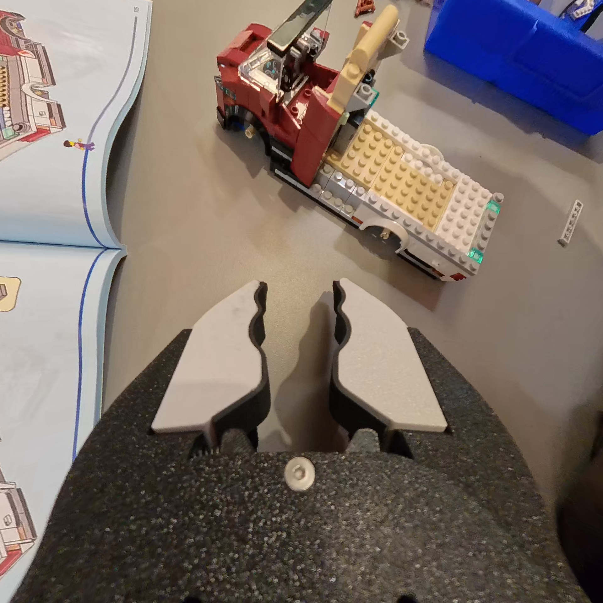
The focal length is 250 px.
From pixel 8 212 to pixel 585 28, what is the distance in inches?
16.28

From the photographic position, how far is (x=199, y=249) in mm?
144

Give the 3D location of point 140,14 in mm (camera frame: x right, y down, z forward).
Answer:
(-103, -184, 162)

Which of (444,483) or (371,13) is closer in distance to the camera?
(444,483)

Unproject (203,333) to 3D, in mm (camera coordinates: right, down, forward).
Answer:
(-35, 11, 91)

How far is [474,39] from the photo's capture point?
0.20m

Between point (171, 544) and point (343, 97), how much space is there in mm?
149

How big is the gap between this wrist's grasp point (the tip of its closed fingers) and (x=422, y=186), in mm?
102

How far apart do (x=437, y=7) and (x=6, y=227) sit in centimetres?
32.7

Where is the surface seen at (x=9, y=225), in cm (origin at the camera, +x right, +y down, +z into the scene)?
(-12.6, -3.3, 10.9)

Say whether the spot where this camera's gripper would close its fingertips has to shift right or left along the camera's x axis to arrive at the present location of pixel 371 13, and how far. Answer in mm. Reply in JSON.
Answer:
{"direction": "right", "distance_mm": 59}

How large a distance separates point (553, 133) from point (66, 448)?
0.42 m

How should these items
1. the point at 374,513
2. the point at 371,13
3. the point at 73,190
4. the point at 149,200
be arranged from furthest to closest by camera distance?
the point at 371,13, the point at 149,200, the point at 73,190, the point at 374,513

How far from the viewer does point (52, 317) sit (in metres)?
0.11

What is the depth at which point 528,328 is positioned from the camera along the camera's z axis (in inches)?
7.25

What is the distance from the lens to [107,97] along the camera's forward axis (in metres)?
0.13

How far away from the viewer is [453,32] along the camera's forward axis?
0.20m

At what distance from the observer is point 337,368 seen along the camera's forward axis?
0.253 ft

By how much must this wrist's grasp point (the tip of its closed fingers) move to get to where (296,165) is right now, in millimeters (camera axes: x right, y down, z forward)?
(-2, -70, 5)

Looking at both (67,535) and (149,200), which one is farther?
(149,200)

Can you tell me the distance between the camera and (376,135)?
161 mm

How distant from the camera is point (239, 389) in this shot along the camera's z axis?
71 millimetres

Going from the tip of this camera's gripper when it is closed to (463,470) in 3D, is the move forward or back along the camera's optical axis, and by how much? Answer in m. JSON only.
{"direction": "back", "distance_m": 0.090}

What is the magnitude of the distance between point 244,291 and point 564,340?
0.778ft

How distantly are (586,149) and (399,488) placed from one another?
364mm

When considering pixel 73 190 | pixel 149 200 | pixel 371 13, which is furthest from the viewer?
pixel 371 13

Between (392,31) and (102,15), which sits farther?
(102,15)
